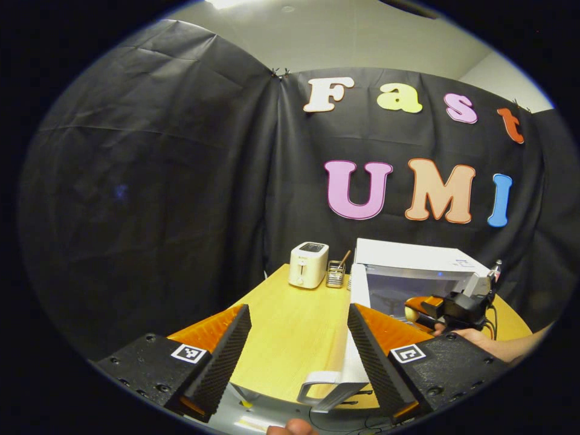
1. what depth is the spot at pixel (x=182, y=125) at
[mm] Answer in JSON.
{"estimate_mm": 492}
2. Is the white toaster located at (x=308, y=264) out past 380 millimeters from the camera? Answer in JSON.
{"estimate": true}
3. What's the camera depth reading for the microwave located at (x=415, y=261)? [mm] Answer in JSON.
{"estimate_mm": 400}
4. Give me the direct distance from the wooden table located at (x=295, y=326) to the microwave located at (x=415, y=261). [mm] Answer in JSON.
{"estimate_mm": 391}
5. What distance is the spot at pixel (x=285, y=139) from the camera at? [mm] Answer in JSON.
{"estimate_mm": 941}
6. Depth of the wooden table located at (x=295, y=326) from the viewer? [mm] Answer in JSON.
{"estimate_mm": 476}
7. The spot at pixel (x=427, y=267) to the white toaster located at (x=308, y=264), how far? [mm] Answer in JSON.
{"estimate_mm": 428}
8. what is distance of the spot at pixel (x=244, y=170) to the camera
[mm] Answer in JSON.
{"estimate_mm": 859}
